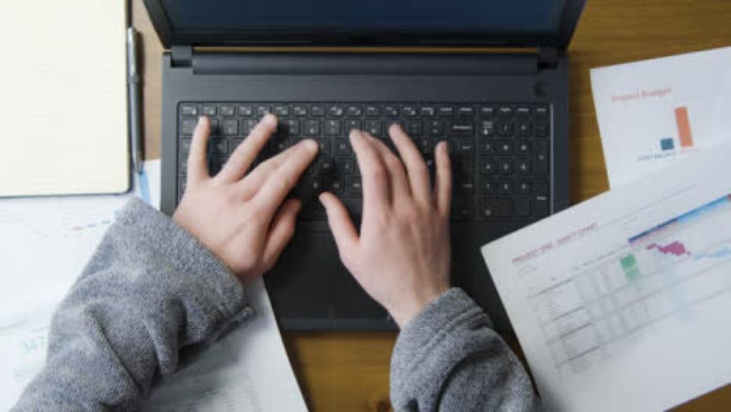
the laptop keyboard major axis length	34 centimetres
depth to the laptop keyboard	86 centimetres
